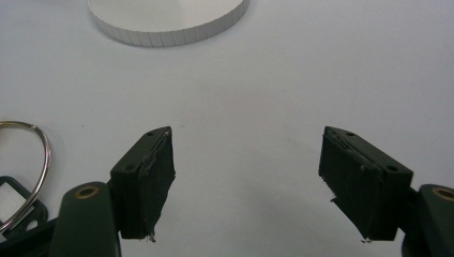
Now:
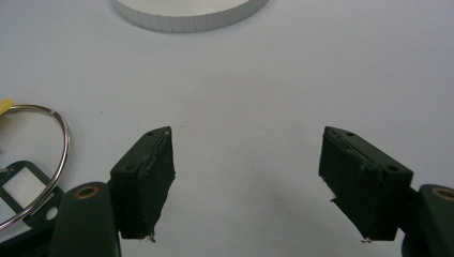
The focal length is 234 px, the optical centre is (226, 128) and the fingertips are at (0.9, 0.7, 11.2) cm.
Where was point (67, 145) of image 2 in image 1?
[48, 158]
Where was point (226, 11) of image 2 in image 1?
[202, 26]
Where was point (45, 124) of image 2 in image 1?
[26, 140]
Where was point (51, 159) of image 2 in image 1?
[32, 173]
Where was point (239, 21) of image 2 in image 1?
[216, 35]
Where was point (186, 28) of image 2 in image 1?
[167, 42]
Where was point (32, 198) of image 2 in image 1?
[12, 212]
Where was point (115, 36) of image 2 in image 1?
[96, 53]
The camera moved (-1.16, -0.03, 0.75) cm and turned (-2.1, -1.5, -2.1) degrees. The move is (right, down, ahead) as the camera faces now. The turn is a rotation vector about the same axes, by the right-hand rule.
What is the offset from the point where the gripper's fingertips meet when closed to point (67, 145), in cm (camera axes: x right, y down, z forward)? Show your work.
Same point in image 1: (48, 158)
Lens distortion: small
With the camera's turn undone = (48, 158) rotated by (2.1, 1.5, 2.1) degrees = (57, 143)
Parallax in x = 57 - 67 = -10 px
Pixels from centre = 57 - 226 = -169 px
Depth = (focal length · move right - pixels from centre · move ahead) / parallax = (234 · (-1.16) - (-169) · 0.75) / (-10) = (-271.44 - (-126.75)) / (-10) = -144.69 / (-10) = 14.5 cm
Right of the camera = (x - centre x) · depth / focal length = (67 - 226) · 14.5 / 234 = -9.9 cm
Down from the camera = (y - centre y) · depth / focal length = (145 - 128) · 14.5 / 234 = 1.1 cm
From the fingertips = (right, down, depth) - fingertips = (-9.9, 1.1, 14.5) - (0.9, 0.7, 11.2) = (-10.8, 0.4, 3.3) cm
Between the fingers? no
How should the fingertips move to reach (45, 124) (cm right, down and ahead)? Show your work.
Same point in image 1: (26, 140)
Lens distortion: small
With the camera's turn undone = (26, 140) rotated by (2.1, 1.5, 2.1) degrees = (36, 124)
Parallax in x = 36 - 45 = -9 px, too small to triangulate
Depth by eye ≈ 15.7 cm
Right of the camera ≈ -12.3 cm
Down from the camera ≈ -0.2 cm
From the fingertips = (right, down, depth) - fingertips = (-12.3, -0.2, 15.7) - (0.9, 0.7, 11.2) = (-13.2, -0.9, 4.5) cm
Between the fingers? no
